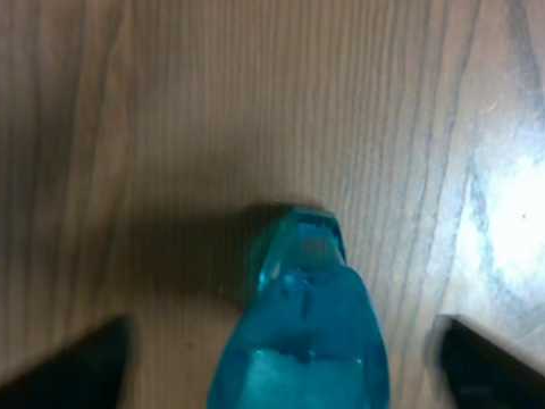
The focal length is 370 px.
What distance separates the surface at <466, 130> from the surface at <405, 192>? Tell me briefly.

Around 4.2 cm.

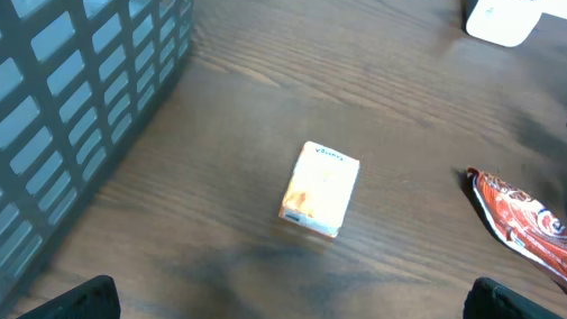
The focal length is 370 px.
What distance separates the surface at <118, 32> from the surface at <24, 7>? Tell me briefly.

Around 7.1 cm.

